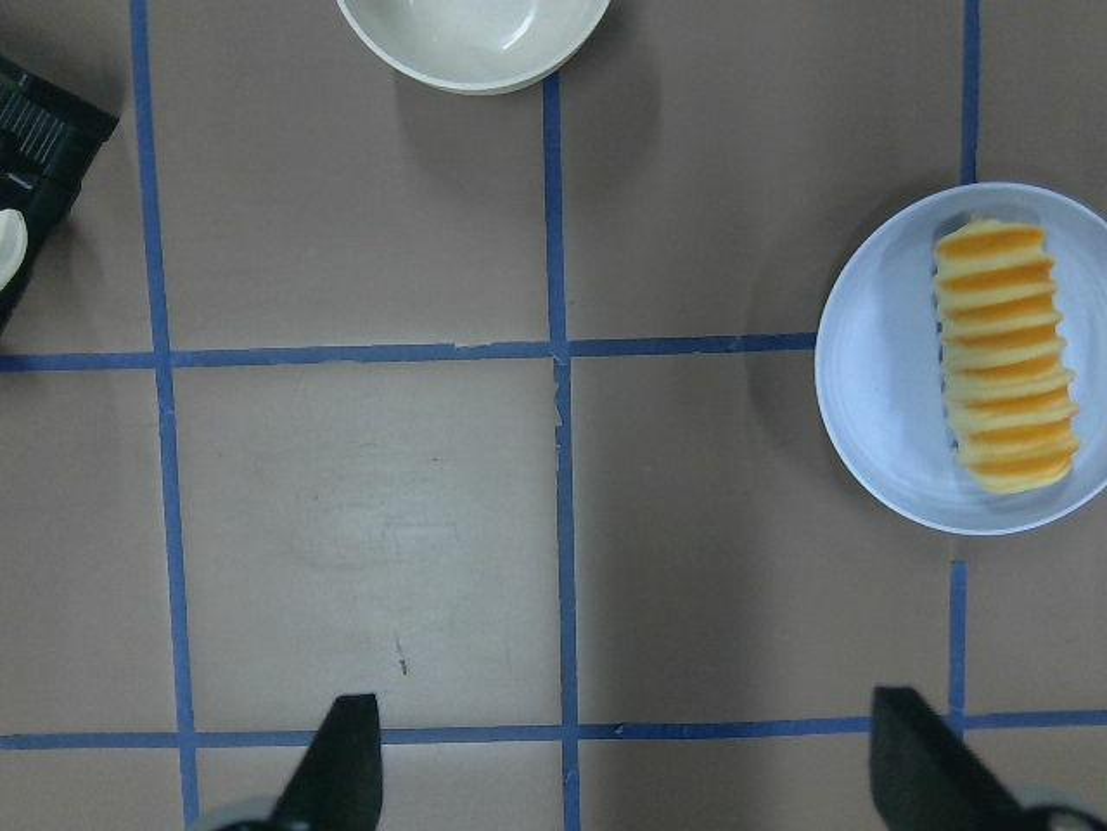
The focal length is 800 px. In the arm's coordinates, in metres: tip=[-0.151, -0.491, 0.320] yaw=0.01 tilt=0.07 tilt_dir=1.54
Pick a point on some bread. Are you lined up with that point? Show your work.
Bread: pixel (1005, 376)
Where the gripper would land: (582, 488)
Error right in the image ~ 0.232 m
Error up in the image ~ 0.063 m
Image right, in the arm's axes = (cos(yaw), sin(yaw)) = (cos(0.01), sin(0.01)) = (1.000, 0.010)
Image up, in the arm's axes = (-sin(yaw), cos(yaw)) = (-0.010, 1.000)
Move = error right * image right + error up * image up = 0.232 * (1.000, 0.010) + 0.063 * (-0.010, 1.000) = (0.231, 0.065) m
Target = tip + move = (-0.151, -0.491) + (0.231, 0.065) = (0.080, -0.426) m
Distance to move = sqrt(0.231**2 + 0.065**2) = 0.240 m
Lined up (within 0.02 m)? 0.240 >= 0.02, so no
